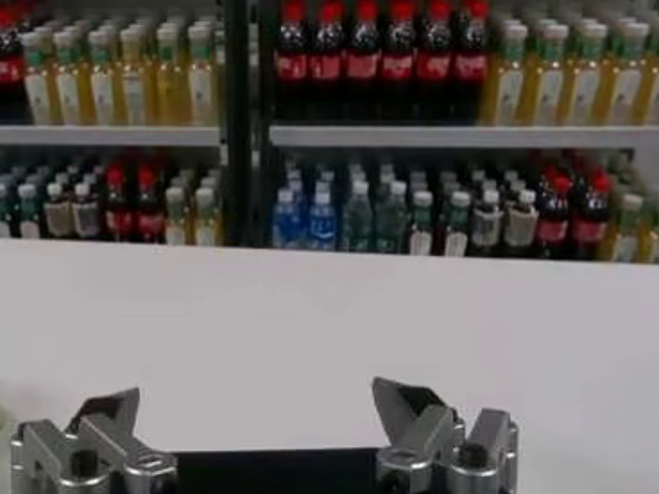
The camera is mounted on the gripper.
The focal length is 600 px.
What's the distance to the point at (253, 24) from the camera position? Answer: It's about 1.09 m away.
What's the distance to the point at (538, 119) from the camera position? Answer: It's about 1.27 m away.
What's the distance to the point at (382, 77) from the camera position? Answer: It's about 1.24 m away.
